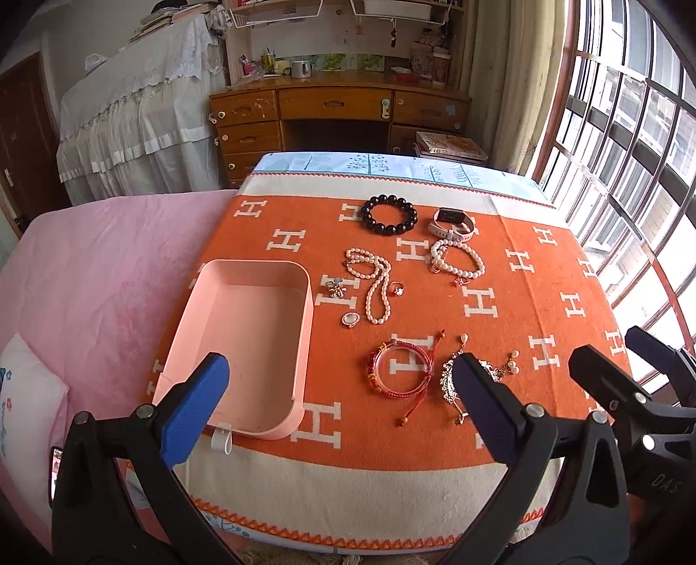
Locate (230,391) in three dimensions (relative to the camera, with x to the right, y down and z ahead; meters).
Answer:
(-0.110, 0.118, 0.229)

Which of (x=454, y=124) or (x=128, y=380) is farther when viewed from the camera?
(x=454, y=124)

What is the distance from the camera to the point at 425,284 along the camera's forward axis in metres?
0.32

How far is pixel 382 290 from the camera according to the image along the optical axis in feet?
1.01

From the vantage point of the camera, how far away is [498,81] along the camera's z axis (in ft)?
2.23

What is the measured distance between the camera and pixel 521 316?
280mm

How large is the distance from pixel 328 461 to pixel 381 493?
56 mm

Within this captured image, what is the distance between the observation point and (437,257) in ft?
1.09

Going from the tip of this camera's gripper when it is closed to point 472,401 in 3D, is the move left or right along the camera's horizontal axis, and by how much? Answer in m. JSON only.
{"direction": "right", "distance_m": 0.051}

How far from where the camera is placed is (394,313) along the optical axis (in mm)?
292

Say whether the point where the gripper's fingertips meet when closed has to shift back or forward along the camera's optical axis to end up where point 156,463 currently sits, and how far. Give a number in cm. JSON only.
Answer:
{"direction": "back", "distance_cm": 8.8}

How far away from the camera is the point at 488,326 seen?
10.82 inches

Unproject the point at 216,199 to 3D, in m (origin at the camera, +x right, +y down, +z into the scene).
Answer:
(-0.344, -0.202, 0.661)

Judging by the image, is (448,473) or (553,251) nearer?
(448,473)

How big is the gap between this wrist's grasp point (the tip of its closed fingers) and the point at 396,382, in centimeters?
14.2

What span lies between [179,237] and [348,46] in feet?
4.68

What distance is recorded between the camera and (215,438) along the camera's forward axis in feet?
0.58

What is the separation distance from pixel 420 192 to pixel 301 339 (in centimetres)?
34.9

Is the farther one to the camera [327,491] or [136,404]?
[136,404]

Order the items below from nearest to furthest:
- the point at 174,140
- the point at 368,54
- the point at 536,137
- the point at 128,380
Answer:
the point at 128,380
the point at 536,137
the point at 174,140
the point at 368,54

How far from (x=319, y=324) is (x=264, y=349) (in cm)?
6.6

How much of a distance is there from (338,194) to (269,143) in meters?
0.93

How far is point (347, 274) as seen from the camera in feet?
1.08

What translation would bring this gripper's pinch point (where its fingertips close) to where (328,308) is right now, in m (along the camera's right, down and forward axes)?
(-0.014, 0.005, 0.167)

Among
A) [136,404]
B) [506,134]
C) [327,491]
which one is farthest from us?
[506,134]

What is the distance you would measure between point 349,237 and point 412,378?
20.9 centimetres

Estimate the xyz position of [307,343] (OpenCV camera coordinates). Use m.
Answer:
(-0.034, 0.071, 0.258)
